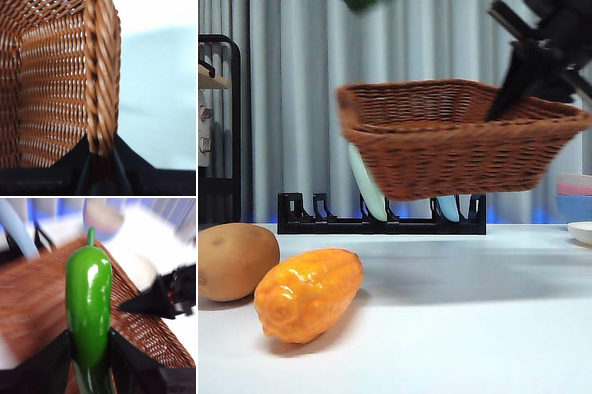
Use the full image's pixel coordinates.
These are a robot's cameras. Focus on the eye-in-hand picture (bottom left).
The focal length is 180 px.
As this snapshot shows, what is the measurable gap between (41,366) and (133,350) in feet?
0.149

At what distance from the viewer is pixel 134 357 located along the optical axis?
0.292 ft

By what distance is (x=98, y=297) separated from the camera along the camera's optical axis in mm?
101

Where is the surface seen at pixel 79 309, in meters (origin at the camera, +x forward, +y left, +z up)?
(0.101, 0.010, -0.008)

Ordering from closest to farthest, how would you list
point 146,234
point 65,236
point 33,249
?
1. point 33,249
2. point 65,236
3. point 146,234

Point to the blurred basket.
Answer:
(38, 300)

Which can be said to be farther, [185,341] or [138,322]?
[185,341]

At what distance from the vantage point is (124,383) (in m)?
0.092

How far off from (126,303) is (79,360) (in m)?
0.216

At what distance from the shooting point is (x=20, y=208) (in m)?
0.574

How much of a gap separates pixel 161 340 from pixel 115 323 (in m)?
0.091

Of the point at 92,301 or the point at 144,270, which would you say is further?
the point at 144,270

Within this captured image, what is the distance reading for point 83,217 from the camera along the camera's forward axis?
2.128ft

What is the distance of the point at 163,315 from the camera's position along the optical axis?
0.924 feet

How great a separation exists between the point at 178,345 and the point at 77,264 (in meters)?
0.291

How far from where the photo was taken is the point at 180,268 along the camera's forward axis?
0.919 ft

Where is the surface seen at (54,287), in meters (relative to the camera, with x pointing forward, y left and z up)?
(0.364, 0.087, 0.016)

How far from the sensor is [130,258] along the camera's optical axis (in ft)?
2.140
